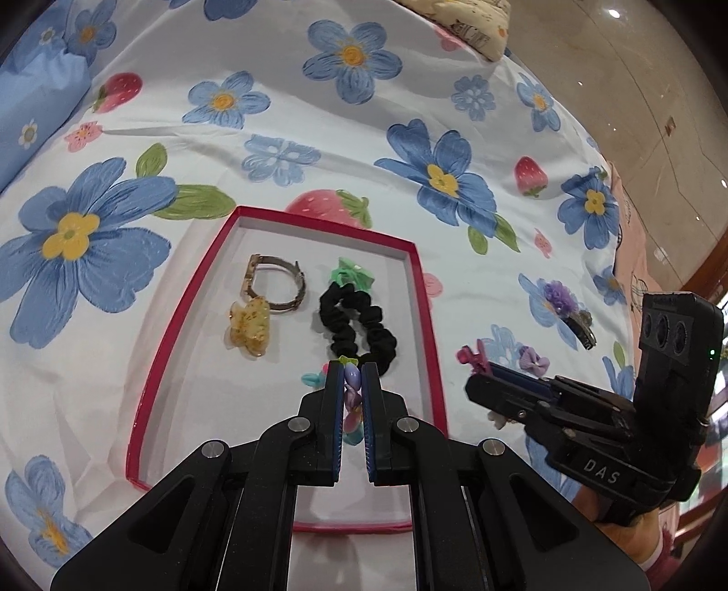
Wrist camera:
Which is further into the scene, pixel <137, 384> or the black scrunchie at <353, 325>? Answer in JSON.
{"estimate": "black scrunchie at <353, 325>"}

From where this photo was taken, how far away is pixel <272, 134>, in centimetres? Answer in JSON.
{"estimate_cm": 37.6}

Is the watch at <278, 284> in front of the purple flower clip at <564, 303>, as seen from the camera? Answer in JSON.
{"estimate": true}

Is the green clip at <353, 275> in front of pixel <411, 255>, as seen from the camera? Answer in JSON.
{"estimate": true}

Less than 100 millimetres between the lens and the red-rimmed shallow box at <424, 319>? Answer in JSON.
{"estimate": false}

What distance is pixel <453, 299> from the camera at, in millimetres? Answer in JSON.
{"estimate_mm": 326}

